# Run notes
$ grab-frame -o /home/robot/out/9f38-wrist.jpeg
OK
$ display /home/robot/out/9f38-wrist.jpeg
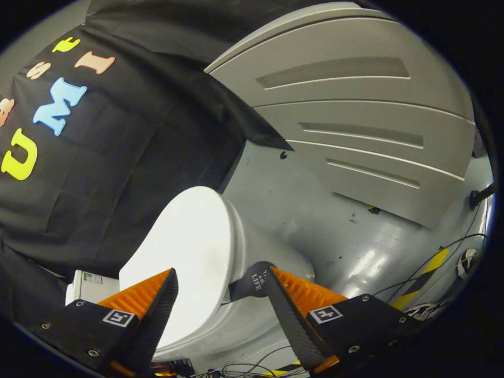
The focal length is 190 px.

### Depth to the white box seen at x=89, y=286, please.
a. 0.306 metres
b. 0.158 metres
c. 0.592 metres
a. 0.306 metres

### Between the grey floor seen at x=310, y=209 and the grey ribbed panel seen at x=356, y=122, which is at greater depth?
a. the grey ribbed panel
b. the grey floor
b. the grey floor

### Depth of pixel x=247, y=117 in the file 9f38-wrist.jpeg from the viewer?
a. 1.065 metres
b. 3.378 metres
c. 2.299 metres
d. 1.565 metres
a. 1.065 metres

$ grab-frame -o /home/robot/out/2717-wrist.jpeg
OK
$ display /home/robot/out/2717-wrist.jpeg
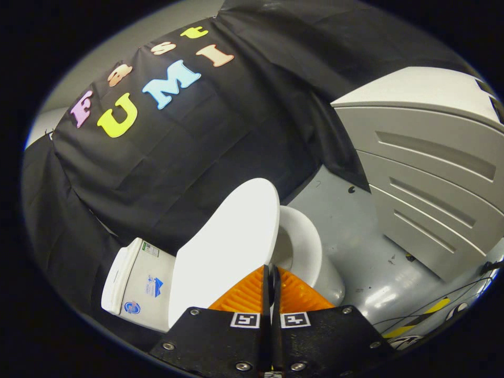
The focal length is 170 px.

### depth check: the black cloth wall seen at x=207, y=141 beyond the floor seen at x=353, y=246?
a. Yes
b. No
a. Yes

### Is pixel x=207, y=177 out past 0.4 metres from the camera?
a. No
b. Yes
b. Yes

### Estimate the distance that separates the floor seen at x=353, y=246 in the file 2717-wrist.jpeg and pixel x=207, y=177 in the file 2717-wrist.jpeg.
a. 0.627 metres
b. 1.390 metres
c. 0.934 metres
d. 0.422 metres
c. 0.934 metres

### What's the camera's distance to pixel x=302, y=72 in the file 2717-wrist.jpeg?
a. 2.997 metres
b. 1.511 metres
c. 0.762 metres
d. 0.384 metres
c. 0.762 metres

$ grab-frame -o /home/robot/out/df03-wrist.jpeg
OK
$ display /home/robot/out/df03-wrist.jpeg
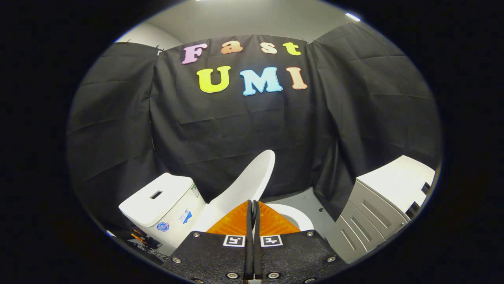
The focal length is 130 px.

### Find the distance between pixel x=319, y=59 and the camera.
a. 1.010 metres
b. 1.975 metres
a. 1.010 metres

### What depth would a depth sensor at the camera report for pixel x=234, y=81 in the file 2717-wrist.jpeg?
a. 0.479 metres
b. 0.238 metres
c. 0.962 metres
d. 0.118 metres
c. 0.962 metres

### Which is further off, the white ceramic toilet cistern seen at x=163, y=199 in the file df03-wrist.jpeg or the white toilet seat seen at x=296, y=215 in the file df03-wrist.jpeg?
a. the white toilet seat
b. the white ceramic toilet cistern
a. the white toilet seat

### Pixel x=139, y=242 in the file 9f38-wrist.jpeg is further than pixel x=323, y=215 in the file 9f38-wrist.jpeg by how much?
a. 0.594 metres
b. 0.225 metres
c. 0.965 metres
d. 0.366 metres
d. 0.366 metres

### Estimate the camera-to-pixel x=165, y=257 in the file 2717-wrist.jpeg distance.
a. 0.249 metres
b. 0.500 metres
b. 0.500 metres

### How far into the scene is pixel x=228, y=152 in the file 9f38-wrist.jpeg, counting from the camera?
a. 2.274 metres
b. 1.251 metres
b. 1.251 metres

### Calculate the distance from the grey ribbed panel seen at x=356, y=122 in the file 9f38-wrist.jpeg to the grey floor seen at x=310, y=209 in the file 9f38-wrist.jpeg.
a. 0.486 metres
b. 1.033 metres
a. 0.486 metres

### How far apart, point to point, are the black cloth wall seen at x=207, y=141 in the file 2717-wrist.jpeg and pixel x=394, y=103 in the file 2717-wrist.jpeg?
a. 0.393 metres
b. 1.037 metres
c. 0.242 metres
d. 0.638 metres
b. 1.037 metres

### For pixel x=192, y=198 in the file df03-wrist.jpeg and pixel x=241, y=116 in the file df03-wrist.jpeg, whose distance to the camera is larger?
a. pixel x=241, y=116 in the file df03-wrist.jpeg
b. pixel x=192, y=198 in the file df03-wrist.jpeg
a. pixel x=241, y=116 in the file df03-wrist.jpeg

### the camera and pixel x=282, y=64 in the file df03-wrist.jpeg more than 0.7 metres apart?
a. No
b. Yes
b. Yes

